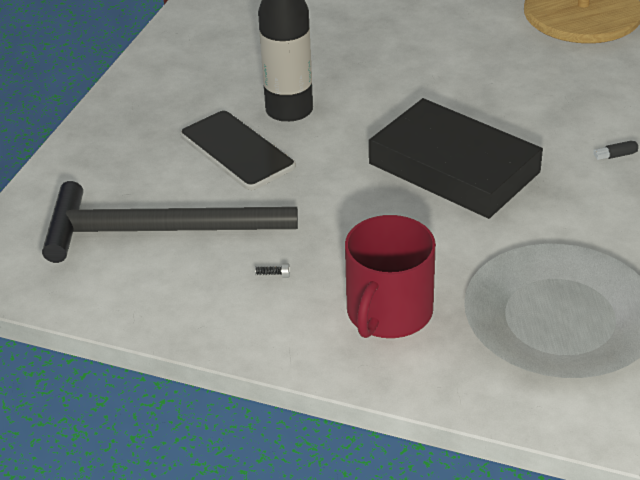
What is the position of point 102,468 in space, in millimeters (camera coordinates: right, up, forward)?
(-395, -415, 2254)

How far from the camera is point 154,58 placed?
1.650 meters

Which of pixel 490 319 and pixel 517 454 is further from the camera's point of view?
pixel 490 319

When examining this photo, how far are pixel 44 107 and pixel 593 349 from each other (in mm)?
2196

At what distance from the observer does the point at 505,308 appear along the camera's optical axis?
1.263 m

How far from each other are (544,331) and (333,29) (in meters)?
0.625

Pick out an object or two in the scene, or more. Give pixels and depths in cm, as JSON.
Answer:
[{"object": "box", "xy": [455, 157], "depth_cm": 140.4}, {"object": "plug", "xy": [616, 150], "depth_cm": 144.3}]

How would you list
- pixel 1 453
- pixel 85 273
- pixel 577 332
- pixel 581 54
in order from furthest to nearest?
pixel 1 453 > pixel 581 54 > pixel 85 273 > pixel 577 332

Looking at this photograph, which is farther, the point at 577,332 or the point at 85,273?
the point at 85,273

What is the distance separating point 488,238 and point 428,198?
94 mm

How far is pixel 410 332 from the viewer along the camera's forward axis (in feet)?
4.075

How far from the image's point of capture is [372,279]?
119.5cm

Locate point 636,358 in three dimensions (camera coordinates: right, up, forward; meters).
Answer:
(0.302, -0.113, 1.188)

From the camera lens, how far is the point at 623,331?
4.026 ft

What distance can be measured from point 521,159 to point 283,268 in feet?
1.001

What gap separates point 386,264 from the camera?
50.88 inches

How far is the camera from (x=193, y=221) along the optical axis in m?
1.361

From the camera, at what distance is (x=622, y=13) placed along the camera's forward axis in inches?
65.74
